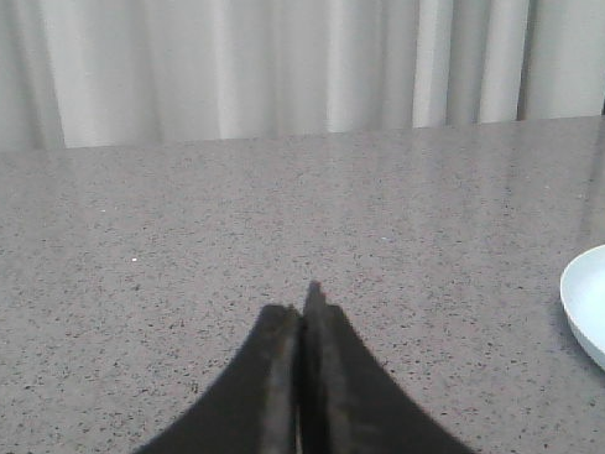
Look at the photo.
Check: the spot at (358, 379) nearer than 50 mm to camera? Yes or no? No
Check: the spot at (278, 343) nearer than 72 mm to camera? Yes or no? No
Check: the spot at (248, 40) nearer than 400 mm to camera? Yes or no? No
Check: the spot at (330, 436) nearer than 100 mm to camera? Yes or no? Yes
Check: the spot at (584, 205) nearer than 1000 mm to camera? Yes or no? Yes
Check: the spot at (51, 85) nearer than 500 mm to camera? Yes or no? No
